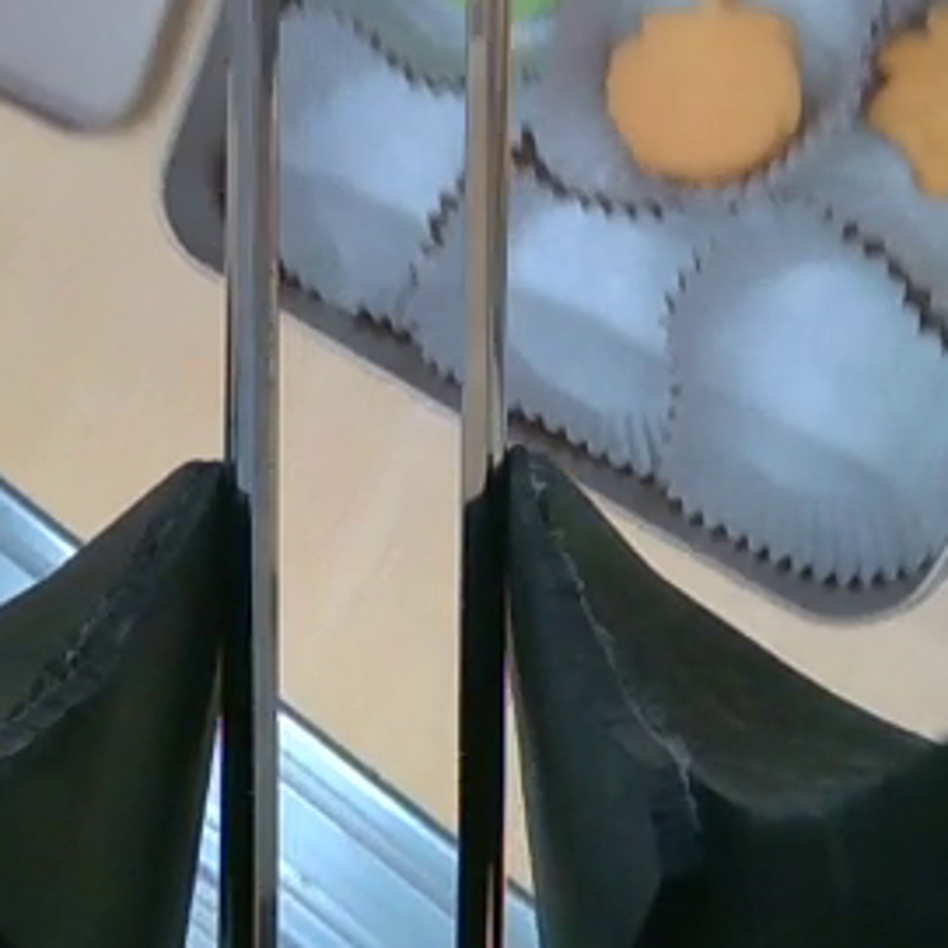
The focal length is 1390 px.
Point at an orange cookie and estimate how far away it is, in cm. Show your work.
Position in the image: (701, 92)
Edge pixels: (610, 115), (796, 69)
Size in pixels = √((796 − 610)² + (115 − 69)²) = 192 px
Physical size ≈ 4.0 cm
Depth = focal length × physical size / size in pixels = 1390 × 4.0 / 192 = 29.0 cm
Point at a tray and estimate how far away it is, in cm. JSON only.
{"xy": [645, 442], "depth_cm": 30.3}
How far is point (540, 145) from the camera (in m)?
0.307
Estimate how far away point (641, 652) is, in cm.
9.0
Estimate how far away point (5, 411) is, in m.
0.414
